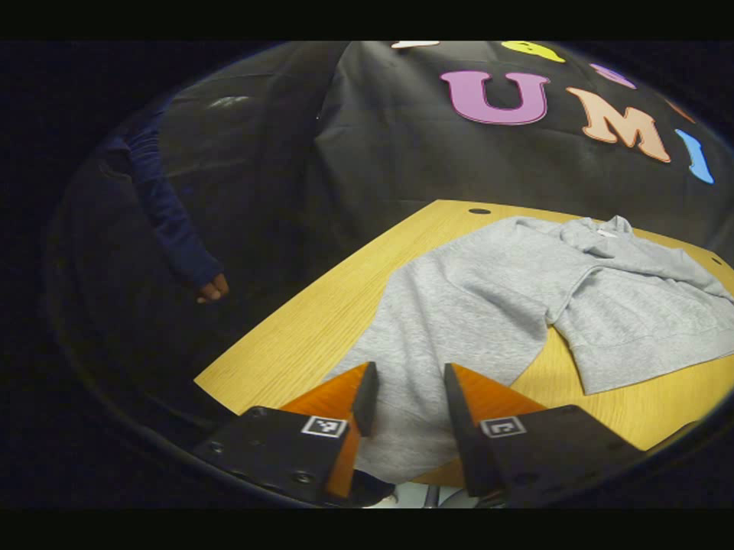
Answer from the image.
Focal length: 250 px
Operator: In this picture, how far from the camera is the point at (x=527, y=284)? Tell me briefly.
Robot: Estimated at 22.5 cm.
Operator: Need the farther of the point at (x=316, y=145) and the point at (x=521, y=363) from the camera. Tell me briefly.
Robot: The point at (x=316, y=145), by depth.
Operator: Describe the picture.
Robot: A gripper with orange and black fingers faces a grey sweatshirt spread on a wooden table, with a black cloth backdrop bearing colorful letters and a person's arm at the left.
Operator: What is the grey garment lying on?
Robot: A wooden table
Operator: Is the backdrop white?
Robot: No, it's black.
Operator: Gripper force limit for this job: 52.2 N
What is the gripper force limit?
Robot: The gripper force limit is 52.2 N.
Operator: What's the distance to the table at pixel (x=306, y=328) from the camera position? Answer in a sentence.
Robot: That's 25.0 cm.
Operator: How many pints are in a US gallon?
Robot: 8 pints
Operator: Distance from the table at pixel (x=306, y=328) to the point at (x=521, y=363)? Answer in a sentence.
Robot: I'd say 20.9 cm.
